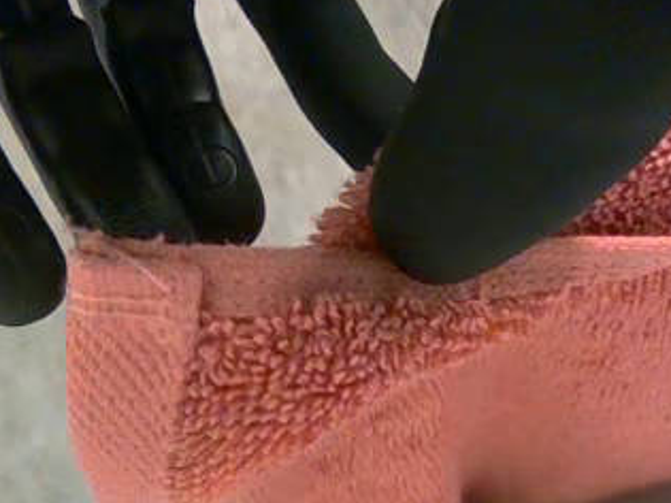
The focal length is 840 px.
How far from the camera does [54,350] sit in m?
0.63

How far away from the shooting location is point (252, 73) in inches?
25.55

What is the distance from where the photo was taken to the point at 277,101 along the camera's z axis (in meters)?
0.65

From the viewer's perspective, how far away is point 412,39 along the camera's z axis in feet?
2.22

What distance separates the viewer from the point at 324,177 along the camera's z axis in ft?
2.19
